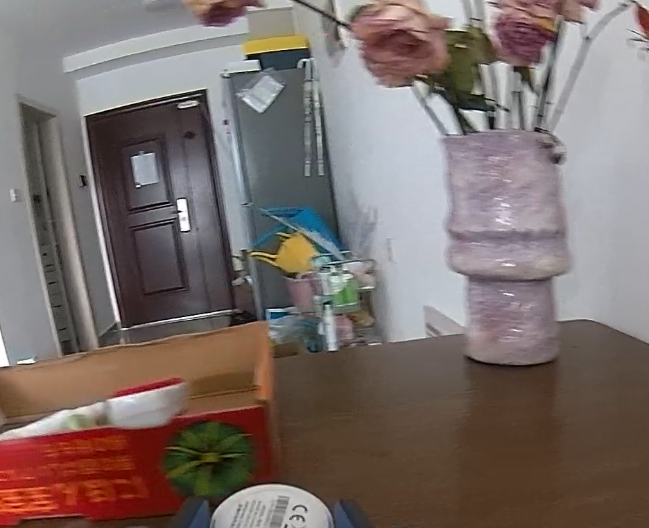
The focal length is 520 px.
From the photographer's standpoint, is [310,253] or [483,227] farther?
[310,253]

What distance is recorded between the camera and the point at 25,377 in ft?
1.58

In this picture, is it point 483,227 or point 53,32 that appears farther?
point 53,32

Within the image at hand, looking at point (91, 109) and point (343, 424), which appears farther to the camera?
point (91, 109)

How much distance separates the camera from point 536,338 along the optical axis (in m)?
0.50

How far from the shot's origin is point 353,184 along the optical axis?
7.973 feet

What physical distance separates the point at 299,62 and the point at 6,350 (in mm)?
2391

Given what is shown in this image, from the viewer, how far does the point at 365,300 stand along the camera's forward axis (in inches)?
82.37

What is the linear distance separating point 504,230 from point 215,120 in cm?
444.6

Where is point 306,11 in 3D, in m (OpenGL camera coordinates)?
(-0.072, 1.557, -2.883)

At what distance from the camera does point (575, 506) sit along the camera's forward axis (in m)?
0.26

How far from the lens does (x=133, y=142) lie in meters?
4.50

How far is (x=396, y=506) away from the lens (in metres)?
0.28

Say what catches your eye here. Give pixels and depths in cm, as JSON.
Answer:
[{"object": "tabletop", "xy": [582, 478], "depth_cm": 28.5}, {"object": "vase", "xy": [509, 249], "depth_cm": 48.2}]

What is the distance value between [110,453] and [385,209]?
1.70 metres

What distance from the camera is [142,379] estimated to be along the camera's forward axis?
19.57 inches

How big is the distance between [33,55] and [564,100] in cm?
401.2

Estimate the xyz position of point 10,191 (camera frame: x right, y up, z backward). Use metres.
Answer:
(-1.949, 0.565, -2.841)
